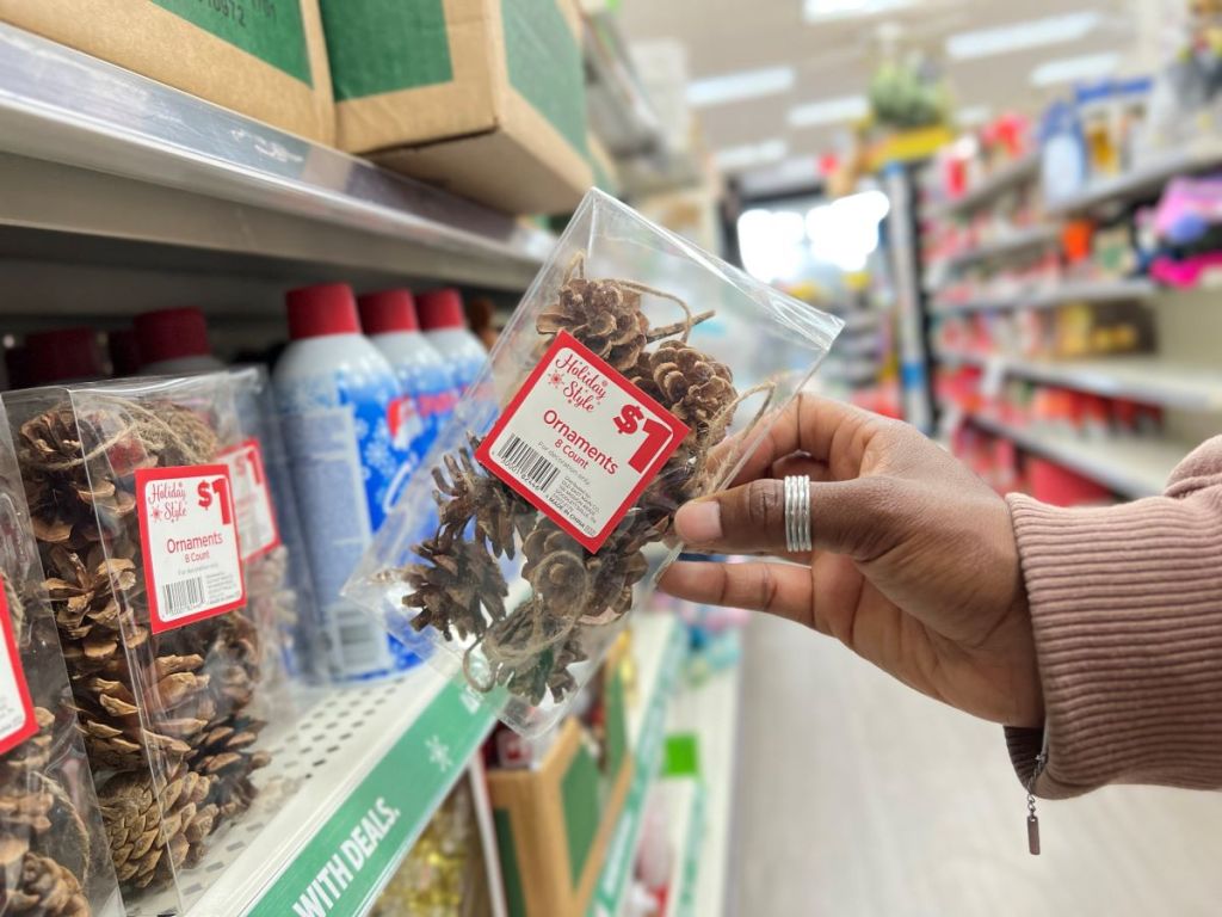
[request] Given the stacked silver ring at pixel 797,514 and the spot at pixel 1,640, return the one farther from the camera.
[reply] The stacked silver ring at pixel 797,514.
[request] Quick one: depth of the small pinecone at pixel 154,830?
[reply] 36.3 centimetres.
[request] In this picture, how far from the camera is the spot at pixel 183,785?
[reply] 37.8 centimetres.
